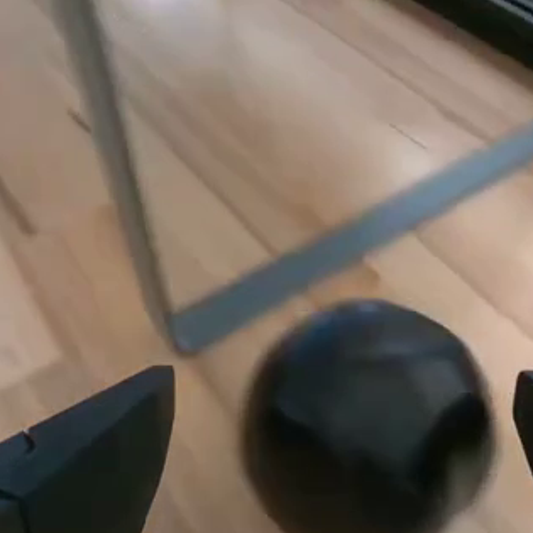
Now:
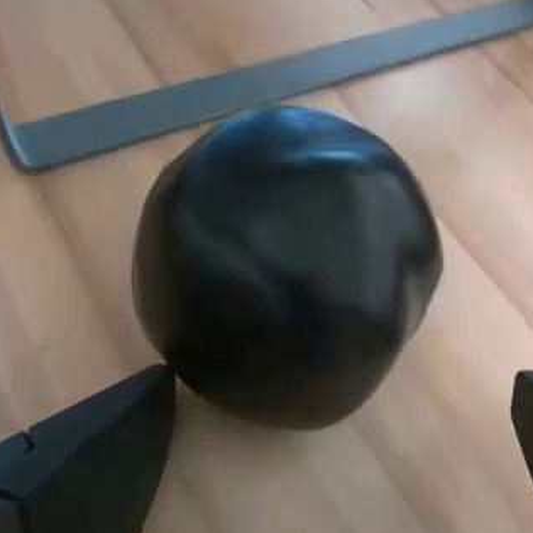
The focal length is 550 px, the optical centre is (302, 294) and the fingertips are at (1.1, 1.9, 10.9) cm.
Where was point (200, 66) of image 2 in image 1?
[296, 229]
